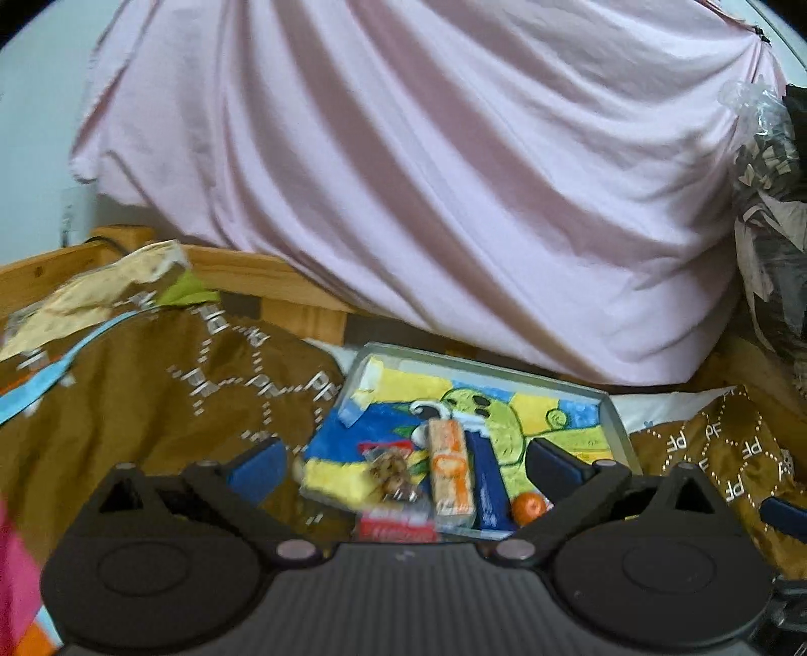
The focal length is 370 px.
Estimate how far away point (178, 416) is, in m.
0.270
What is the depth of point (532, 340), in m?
0.478
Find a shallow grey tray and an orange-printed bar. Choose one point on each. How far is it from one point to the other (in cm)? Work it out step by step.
Shallow grey tray: at (613, 424), depth ≈ 43.8 cm
Orange-printed bar: at (449, 469), depth ≈ 33.6 cm
Difference in the image plane ≈ 23.6 cm
Depth difference = 43.8 - 33.6 = 10.2 cm
Straight-line distance = √(difference in the image plane² + depth difference²) = √(23.6² + 10.2²) = 25.7 cm
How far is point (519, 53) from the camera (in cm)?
39.4
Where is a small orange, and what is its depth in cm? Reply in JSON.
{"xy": [530, 507], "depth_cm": 30.5}
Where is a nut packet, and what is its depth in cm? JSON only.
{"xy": [391, 477], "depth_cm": 31.9}
